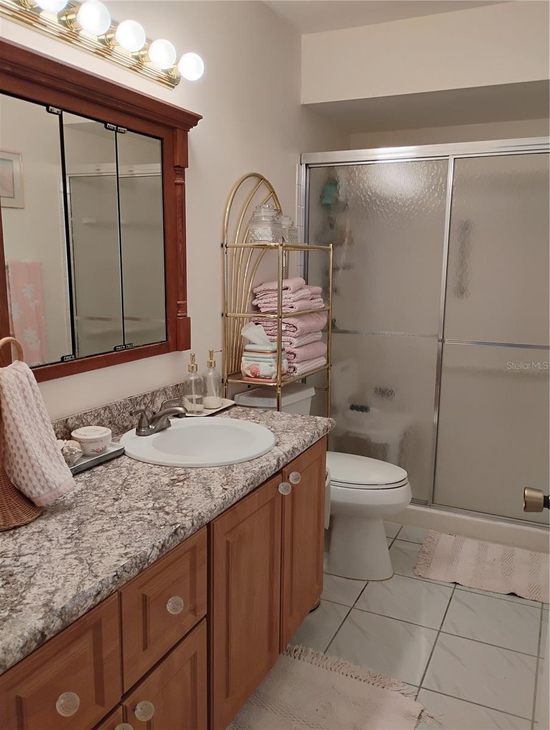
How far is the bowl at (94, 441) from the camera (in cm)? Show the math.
Opposite edges: (71, 438), (112, 438)
Real size ≈ 11.6 cm
Apparent size = 112 − 71 = 41 px
Focal length ≈ 590 px
Distance = focal length × real size ÷ apparent size = 590 × 11.6 ÷ 41 = 166.9 cm
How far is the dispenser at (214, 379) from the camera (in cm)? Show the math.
Opposite edges: (212, 350), (212, 409)
Real size ≈ 22.1 cm
Apparent size = 409 − 350 = 59 px
Distance = focal length × real size ÷ apparent size = 590 × 22.1 ÷ 59 = 221.0 cm
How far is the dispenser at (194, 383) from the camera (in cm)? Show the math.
Opposite edges: (192, 352), (193, 415)
Real size ≈ 22.7 cm
Apparent size = √((193 − 192)² + (415 − 352)²) = 63 px
Distance = focal length × real size ÷ apparent size = 590 × 22.7 ÷ 63 = 212.6 cm
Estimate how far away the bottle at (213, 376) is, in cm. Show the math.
Opposite edges: (212, 350), (212, 409)
Real size ≈ 22.0 cm
Apparent size = 409 − 350 = 59 px
Distance = focal length × real size ÷ apparent size = 590 × 22.0 ÷ 59 = 220.0 cm
